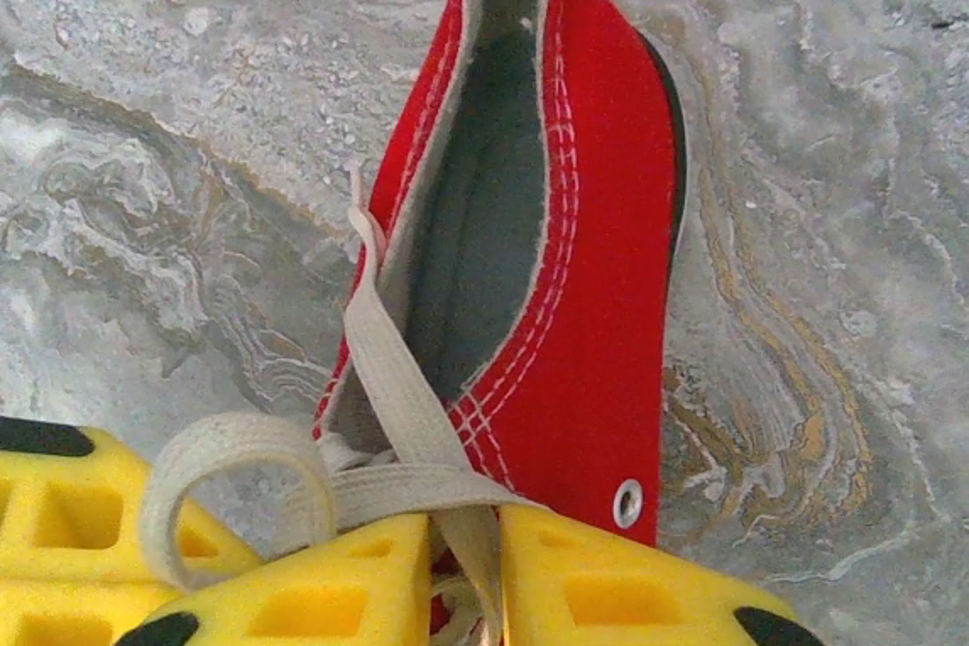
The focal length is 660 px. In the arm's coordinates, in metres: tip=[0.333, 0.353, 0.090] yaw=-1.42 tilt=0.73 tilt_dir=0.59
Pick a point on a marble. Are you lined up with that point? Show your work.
Marble: pixel (159, 70)
Going straight down, the gripper lands at: (464, 541)
Gap right in the image ≈ -0.129 m
Gap up in the image ≈ 0.136 m
Image right, in the arm's axes = (cos(yaw), sin(yaw)) = (cos(-1.42), sin(-1.42)) = (0.150, -0.989)
Image up, in the arm's axes = (-sin(yaw), cos(yaw)) = (0.989, 0.150)
Move = gap right × image right + gap up × image up = -0.129 × (0.150, -0.989) + 0.136 × (0.989, 0.150) = (0.115, 0.148) m
Target = tip + move = (0.333, 0.353) + (0.115, 0.148) = (0.448, 0.501) m
Length of the move = √(0.115² + 0.148²) = 0.187 m
Lined up (within 0.02 m)? 0.187 ≥ 0.02, so no
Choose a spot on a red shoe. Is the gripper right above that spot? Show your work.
Red shoe: pixel (528, 193)
Going straight down, the gripper lands at: (464, 541)
Gap right in the image ≈ 0.010 m
Gap up in the image ≈ 0.052 m
Image right, in the arm's axes = (cos(yaw), sin(yaw)) = (cos(-1.42), sin(-1.42)) = (0.150, -0.989)
Image up, in the arm's axes = (-sin(yaw), cos(yaw)) = (0.989, 0.150)
Move = gap right × image right + gap up × image up = 0.010 × (0.150, -0.989) + 0.052 × (0.989, 0.150) = (0.053, -0.002) m
Target = tip + move = (0.333, 0.353) + (0.053, -0.002) = (0.386, 0.351) m
Length of the move = √(0.053² + (-0.002)²) = 0.053 m
Lined up (within 0.02 m)? 0.053 ≥ 0.02, so no
